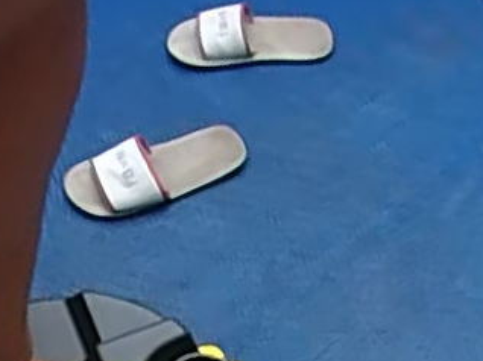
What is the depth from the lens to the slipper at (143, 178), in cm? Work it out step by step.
Edges: (65, 197), (242, 140)
True size across the view ≈ 26.0 cm
Size in pixels = √((242 − 65)² + (197 − 140)²) = 186 px
Focal length ≈ 1020 px
Distance from the camera = focal length × true size ÷ size in pixels = 1020 × 26.0 ÷ 186 = 142.6 cm
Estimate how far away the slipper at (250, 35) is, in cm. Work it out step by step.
Edges: (165, 43), (332, 32)
True size across the view ≈ 26.4 cm
Size in pixels = √((332 − 165)² + (43 − 32)²) = 167 px
Distance from the camera = focal length × true size ÷ size in pixels = 1020 × 26.4 ÷ 167 = 161.2 cm
